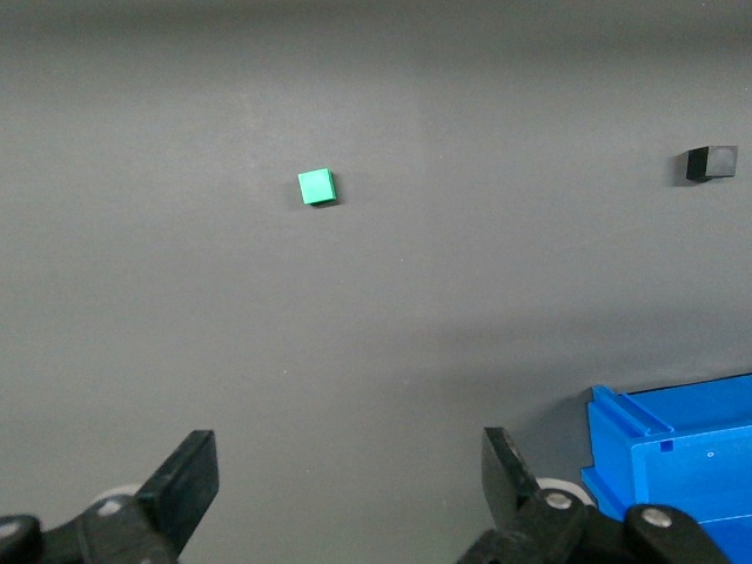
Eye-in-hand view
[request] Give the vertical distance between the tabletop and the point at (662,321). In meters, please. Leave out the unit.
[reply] 0.000
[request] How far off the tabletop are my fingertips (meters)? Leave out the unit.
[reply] 0.422
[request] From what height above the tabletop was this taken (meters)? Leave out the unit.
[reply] 0.575
